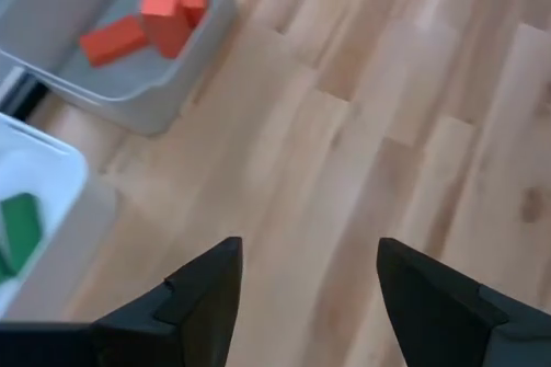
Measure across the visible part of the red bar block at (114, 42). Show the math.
True size ≈ 3.3 cm
Edge pixels: (107, 26), (121, 57)
Apparent size = √((121 - 107)² + (57 - 26)²) = 34 px
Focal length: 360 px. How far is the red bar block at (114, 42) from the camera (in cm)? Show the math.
Distance = focal length × true size / apparent size = 360 × 3.3 / 34 = 34.9 cm
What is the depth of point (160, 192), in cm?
32.2
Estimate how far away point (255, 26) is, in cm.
37.4
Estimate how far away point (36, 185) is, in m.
0.318
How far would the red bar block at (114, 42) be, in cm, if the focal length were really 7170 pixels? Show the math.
Distance = focal length × true size / apparent size = 7170 × 3.3 / 34 = 695.9 cm
